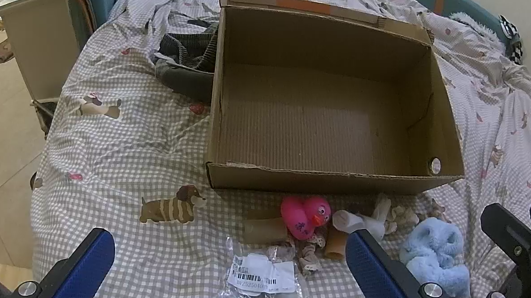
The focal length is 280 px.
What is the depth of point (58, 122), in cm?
43.1
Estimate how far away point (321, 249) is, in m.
0.253
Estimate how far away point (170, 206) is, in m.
0.269
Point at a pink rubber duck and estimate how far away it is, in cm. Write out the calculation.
Pixel: (301, 215)
Opposite edges: (305, 199), (305, 240)
Apparent size = 240 - 199 = 41 px
Actual size ≈ 3.8 cm
Distance = focal length · actual size / apparent size = 280 · 3.8 / 41 = 26.0 cm
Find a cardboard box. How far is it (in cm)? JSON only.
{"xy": [331, 100], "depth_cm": 35.6}
